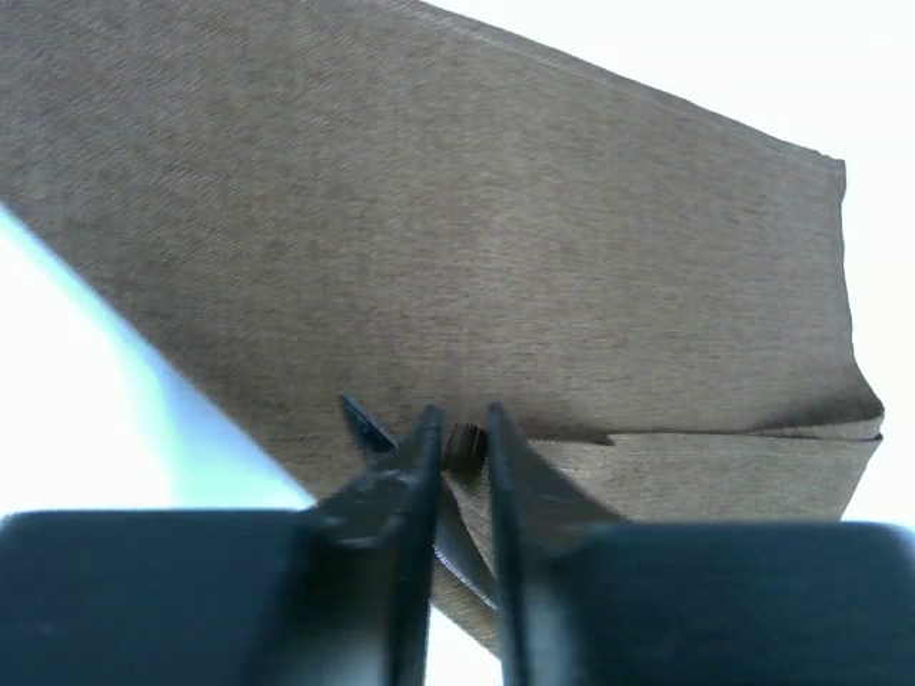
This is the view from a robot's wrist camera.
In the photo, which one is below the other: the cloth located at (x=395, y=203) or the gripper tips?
the gripper tips
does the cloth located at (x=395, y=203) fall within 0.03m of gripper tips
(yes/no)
no
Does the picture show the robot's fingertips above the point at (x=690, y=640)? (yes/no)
yes
